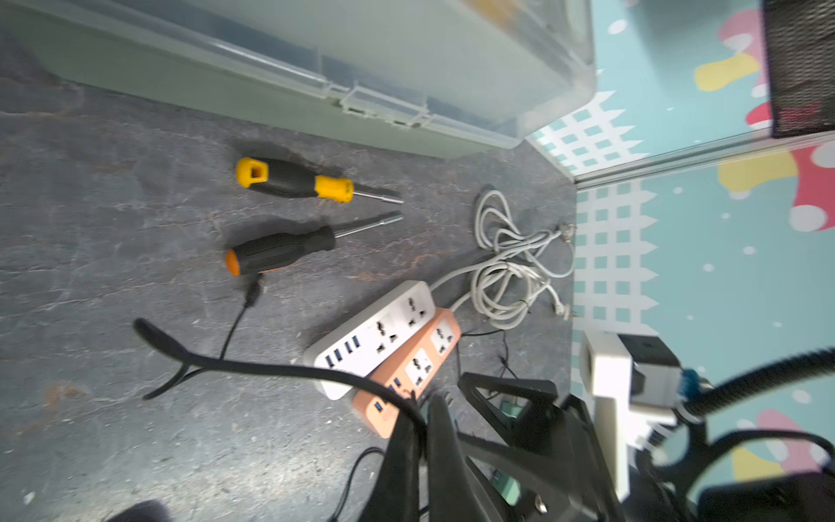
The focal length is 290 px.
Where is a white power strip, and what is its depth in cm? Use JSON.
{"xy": [352, 350], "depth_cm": 29.8}
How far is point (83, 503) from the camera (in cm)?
19.8
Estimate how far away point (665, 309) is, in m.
0.635
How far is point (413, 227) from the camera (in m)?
0.400
